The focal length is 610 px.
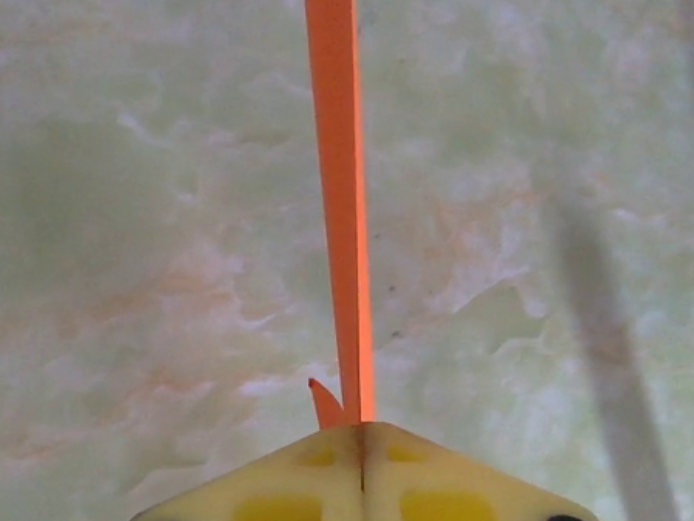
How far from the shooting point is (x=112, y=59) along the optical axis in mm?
224

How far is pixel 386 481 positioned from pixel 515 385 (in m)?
0.21

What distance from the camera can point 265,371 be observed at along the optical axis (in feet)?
0.77

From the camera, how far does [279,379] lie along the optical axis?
0.23 m

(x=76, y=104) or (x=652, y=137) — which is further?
(x=652, y=137)

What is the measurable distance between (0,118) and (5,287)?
0.06m

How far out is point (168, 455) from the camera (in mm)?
217

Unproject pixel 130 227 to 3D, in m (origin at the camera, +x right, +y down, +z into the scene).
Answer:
(-0.079, -0.012, 0.220)

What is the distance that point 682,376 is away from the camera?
31.2cm

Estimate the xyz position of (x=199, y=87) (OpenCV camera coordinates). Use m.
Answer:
(-0.059, -0.068, 0.235)

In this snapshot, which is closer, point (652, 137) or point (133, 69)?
point (133, 69)

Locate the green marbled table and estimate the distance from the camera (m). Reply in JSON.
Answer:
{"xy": [37, 157], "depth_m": 0.211}

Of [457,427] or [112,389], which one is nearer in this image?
[112,389]

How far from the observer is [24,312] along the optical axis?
205 millimetres

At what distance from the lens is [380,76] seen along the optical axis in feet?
0.87

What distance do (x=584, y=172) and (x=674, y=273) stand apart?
76 mm

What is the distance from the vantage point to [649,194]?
1.047ft

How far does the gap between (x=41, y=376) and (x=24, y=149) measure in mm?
79
